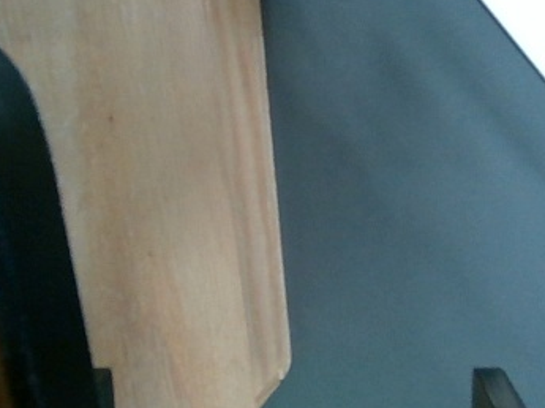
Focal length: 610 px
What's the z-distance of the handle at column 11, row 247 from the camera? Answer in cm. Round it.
10
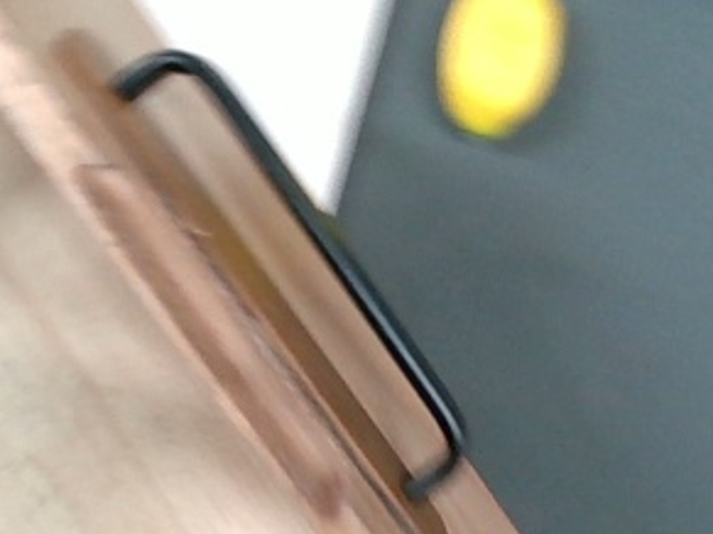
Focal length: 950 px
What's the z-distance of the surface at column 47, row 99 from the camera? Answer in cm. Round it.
21
